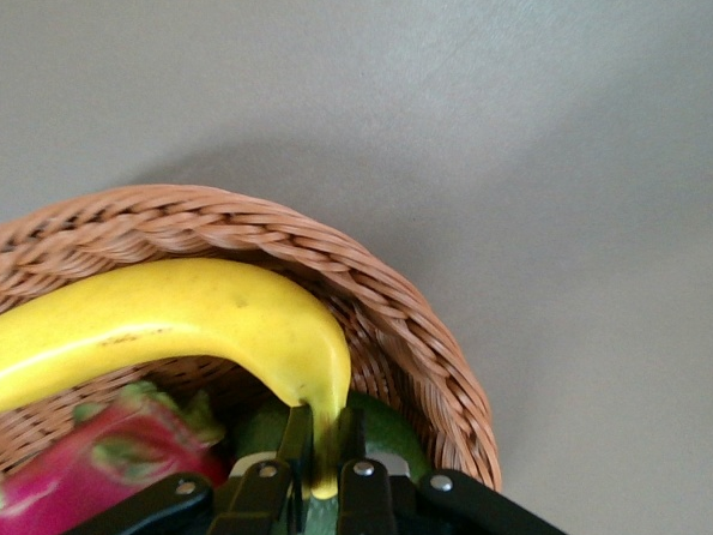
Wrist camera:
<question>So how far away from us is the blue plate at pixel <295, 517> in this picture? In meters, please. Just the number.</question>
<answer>No blue plate visible.</answer>
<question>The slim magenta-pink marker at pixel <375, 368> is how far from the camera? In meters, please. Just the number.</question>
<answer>Not visible.</answer>
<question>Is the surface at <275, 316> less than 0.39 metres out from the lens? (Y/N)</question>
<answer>Y.</answer>
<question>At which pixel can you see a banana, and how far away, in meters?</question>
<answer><162, 326>, 0.167 metres</answer>
